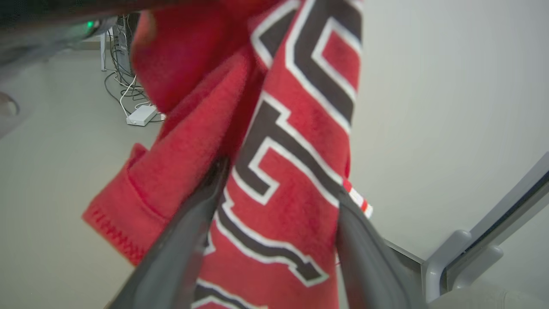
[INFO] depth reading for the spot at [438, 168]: 52.1cm.
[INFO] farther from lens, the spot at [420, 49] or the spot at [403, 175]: The spot at [403, 175].
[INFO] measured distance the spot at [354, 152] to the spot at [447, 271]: 45.6cm.
